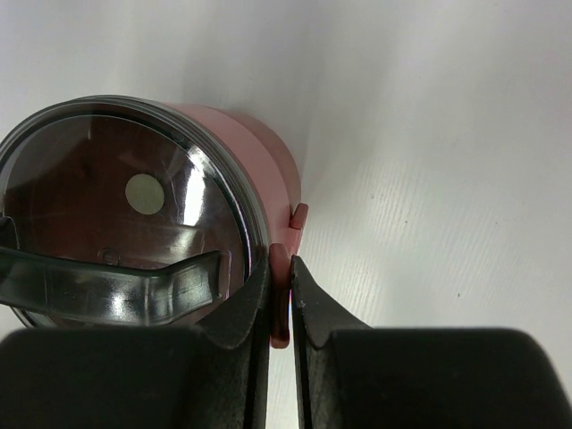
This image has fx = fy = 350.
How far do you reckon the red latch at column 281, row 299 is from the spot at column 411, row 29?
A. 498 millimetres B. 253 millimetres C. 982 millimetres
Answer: B.
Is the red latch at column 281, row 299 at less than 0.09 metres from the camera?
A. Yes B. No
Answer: B.
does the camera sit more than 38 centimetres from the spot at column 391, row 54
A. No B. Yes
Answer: A.
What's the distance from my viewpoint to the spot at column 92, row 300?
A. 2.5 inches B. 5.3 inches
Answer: B.
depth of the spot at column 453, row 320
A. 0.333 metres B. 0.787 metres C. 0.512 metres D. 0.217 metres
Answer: A.
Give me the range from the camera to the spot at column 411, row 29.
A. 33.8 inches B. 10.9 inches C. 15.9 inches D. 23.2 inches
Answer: B.
